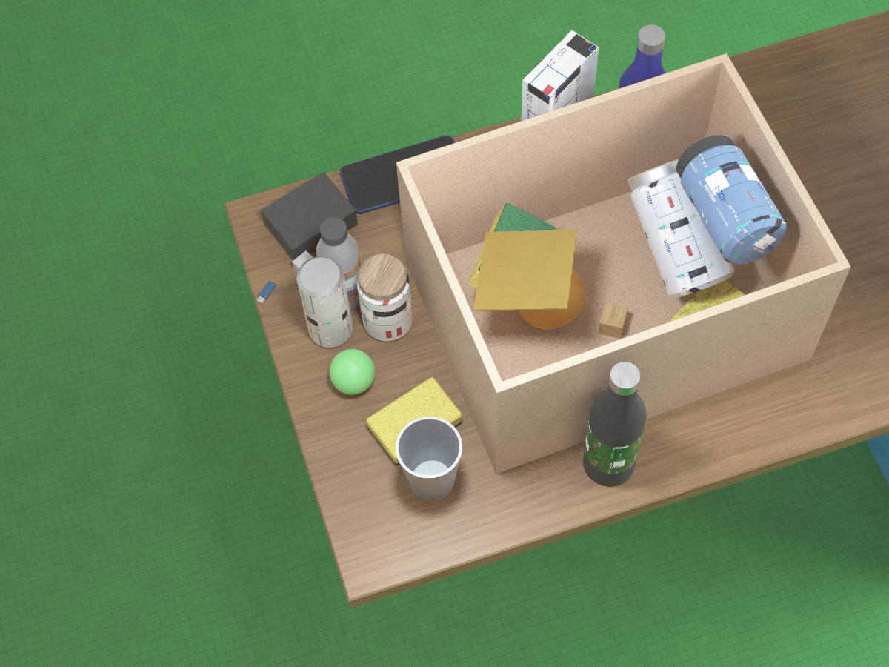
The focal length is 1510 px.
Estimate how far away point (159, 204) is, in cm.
292.3
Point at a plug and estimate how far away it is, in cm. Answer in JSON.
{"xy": [266, 291], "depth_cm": 183.6}
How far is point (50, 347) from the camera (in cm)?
278.6
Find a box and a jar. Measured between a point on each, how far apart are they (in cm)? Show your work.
Box: at (307, 215), depth ≈ 184.9 cm
Jar: at (676, 233), depth ≈ 171.8 cm
Difference across the image ≈ 43.4 cm
Depth difference = 184.9 − 171.8 = 13.1 cm
Distance = √(difference across the image² + depth difference²) = √(43.4² + 13.1²) = 45.3 cm
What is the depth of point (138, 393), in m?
2.738
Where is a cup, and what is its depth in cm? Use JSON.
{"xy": [430, 456], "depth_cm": 172.2}
